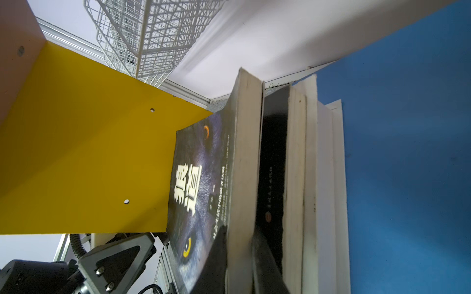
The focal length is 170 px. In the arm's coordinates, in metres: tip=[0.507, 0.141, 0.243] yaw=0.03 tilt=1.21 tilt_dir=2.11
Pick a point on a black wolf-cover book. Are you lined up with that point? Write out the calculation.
Black wolf-cover book: at (199, 178)
Going straight down, the gripper lands at: (262, 236)
Offset right in the image: about -0.047 m
Offset up in the image: about 0.041 m
Image right, in the arm's axes = (cos(yaw), sin(yaw)) = (cos(0.03), sin(0.03)) = (1.000, 0.030)
Image up, in the arm's axes = (-sin(yaw), cos(yaw)) = (-0.030, 1.000)
Move = offset right * image right + offset up * image up = -0.047 * (1.000, 0.030) + 0.041 * (-0.030, 1.000) = (-0.048, 0.040) m
New position = tip + move = (0.507, 0.141) + (-0.048, 0.040) = (0.459, 0.181) m
Distance to move = sqrt((-0.048)^2 + 0.040^2) = 0.062 m
Lined up (within 0.02 m)? 0.062 >= 0.02, so no
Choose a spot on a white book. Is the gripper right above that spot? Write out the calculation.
White book: at (324, 178)
Going straight down, the gripper lands at: (262, 236)
Offset right in the image: about 0.029 m
Offset up in the image: about 0.035 m
Image right, in the arm's axes = (cos(yaw), sin(yaw)) = (cos(0.03), sin(0.03)) = (1.000, 0.030)
Image up, in the arm's axes = (-sin(yaw), cos(yaw)) = (-0.030, 1.000)
Move = offset right * image right + offset up * image up = 0.029 * (1.000, 0.030) + 0.035 * (-0.030, 1.000) = (0.028, 0.036) m
New position = tip + move = (0.507, 0.141) + (0.028, 0.036) = (0.535, 0.177) m
Distance to move = sqrt(0.028^2 + 0.036^2) = 0.046 m
Lined up (within 0.02 m)? 0.046 >= 0.02, so no
